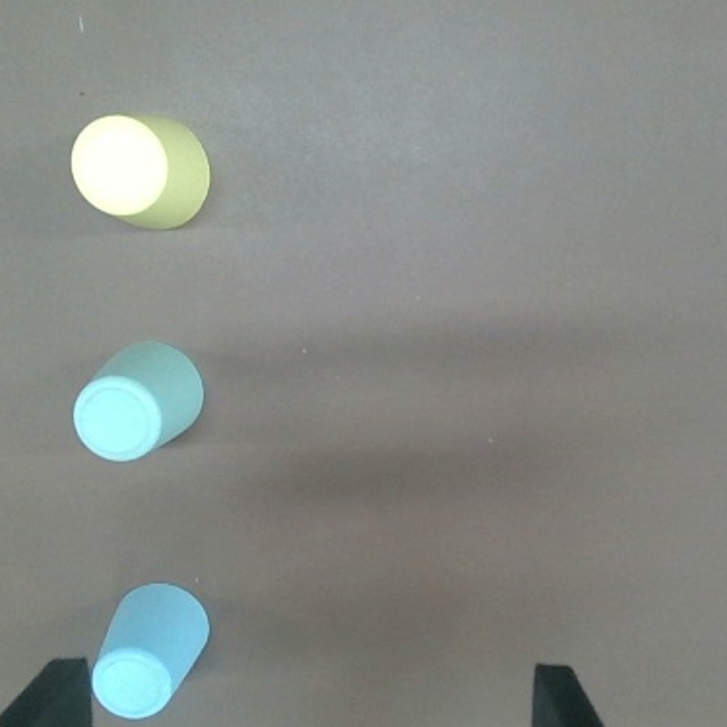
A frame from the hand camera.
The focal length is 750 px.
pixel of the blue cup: 146,652
